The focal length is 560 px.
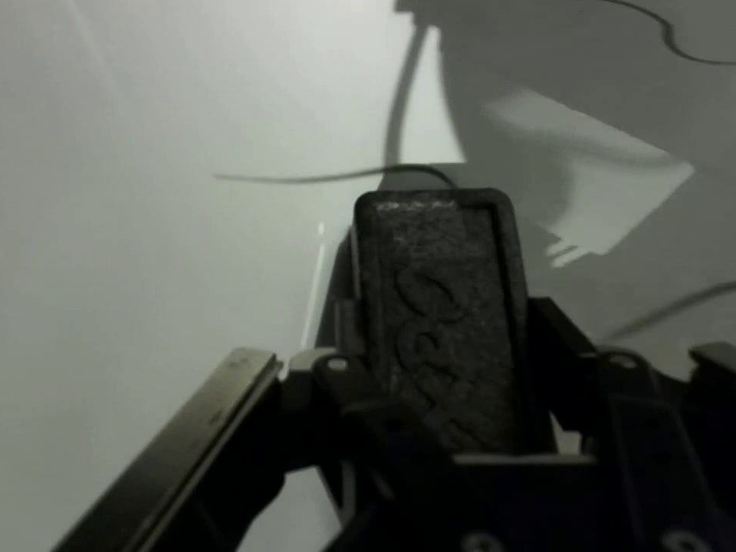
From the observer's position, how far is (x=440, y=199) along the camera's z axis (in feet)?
0.534

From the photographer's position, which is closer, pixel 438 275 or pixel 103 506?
pixel 103 506

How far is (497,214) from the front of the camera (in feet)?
0.534

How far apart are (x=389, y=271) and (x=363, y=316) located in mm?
14

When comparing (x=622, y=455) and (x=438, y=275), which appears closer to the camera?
(x=622, y=455)

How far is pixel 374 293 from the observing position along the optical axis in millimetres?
145

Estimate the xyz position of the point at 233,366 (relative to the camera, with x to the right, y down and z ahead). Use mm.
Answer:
(-28, 19, 118)

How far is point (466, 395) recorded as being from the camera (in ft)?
0.455

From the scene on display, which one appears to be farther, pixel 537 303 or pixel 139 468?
pixel 537 303

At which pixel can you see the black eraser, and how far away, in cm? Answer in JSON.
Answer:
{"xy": [435, 284], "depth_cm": 15.0}

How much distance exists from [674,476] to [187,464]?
0.075 metres

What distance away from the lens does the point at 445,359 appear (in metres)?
0.141

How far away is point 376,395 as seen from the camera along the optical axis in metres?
0.107

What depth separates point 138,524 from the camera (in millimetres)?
79

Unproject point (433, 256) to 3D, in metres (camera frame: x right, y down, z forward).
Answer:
(0.018, -0.005, 0.153)

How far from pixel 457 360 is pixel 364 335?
2.5cm

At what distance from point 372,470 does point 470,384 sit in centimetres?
5.6

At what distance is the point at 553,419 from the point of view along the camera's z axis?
152 mm
